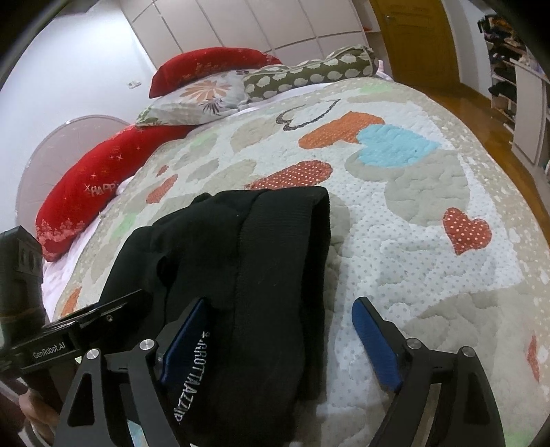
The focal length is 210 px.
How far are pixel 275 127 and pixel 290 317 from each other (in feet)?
1.092

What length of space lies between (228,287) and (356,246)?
87mm

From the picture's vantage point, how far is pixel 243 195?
147mm

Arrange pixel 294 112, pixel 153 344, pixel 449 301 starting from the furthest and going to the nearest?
1. pixel 294 112
2. pixel 449 301
3. pixel 153 344

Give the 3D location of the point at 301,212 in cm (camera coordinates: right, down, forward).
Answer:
(1.5, -1.8, 11.9)

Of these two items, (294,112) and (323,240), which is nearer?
(323,240)

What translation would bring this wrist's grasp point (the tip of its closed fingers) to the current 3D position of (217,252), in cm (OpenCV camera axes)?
(-3.8, -3.2, 0.1)

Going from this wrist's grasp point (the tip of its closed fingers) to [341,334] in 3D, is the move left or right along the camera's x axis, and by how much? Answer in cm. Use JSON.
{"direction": "right", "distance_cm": 3.6}

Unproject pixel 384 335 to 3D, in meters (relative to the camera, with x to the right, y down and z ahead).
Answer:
(0.045, 0.038, 0.075)

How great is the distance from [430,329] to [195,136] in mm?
665

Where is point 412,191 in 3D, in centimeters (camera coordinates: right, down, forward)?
(11.1, -4.4, 14.4)

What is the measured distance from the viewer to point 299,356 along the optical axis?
0.091 meters

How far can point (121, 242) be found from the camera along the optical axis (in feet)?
1.033

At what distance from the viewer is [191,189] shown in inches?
11.93

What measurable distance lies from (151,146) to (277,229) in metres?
0.770

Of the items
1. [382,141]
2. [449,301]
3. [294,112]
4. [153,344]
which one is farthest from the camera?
[294,112]

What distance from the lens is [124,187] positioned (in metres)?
0.612

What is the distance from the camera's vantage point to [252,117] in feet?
1.430

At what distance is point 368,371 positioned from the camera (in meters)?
0.089

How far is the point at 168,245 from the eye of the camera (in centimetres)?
14.8

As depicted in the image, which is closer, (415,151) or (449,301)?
(449,301)

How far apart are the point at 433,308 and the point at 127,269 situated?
0.740 feet

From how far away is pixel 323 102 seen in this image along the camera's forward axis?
13.00 inches

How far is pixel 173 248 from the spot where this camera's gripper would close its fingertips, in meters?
0.086

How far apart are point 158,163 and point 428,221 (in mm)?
650

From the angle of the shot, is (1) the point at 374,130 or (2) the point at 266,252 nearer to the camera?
(2) the point at 266,252

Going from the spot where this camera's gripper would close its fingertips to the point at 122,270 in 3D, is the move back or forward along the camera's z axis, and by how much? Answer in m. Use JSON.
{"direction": "forward", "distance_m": 0.021}
